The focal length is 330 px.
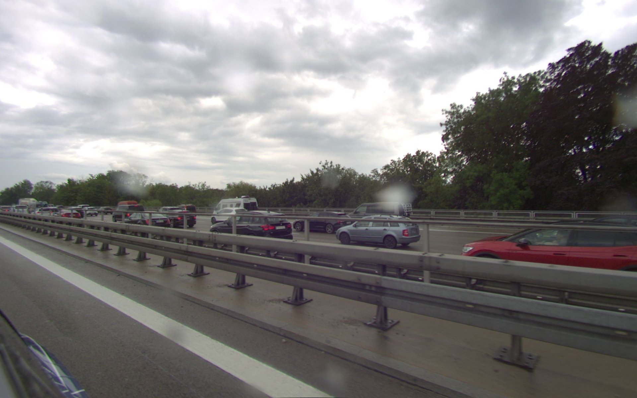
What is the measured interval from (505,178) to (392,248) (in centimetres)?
2321

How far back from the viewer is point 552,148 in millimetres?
31777

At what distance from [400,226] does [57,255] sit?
39.3 feet

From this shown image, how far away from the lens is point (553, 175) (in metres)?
30.2

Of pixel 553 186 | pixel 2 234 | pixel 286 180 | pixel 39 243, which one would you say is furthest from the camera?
pixel 286 180

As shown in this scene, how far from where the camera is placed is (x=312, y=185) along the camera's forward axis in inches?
2135

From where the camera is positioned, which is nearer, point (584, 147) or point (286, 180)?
point (584, 147)

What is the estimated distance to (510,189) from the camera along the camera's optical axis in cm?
3122

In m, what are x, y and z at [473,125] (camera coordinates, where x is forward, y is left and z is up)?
(35.75, -17.31, 7.64)

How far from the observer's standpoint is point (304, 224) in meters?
6.44

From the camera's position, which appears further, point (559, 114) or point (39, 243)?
point (559, 114)

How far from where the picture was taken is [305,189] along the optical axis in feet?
210

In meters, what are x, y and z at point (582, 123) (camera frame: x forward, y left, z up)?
(28.68, -23.28, 6.29)

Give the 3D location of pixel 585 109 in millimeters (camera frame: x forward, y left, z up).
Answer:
(30978, -25432, 8006)

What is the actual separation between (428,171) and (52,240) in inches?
2923

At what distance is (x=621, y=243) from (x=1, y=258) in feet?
47.7

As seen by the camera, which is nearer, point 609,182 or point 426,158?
point 609,182

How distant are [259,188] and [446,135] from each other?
36346 millimetres

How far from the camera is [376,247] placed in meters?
15.1

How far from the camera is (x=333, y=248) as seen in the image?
14.7m

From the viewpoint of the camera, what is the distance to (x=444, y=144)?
39583mm

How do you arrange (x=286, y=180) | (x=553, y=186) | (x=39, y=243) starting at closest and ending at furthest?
(x=39, y=243) < (x=553, y=186) < (x=286, y=180)

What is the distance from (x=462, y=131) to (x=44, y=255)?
38.5 meters
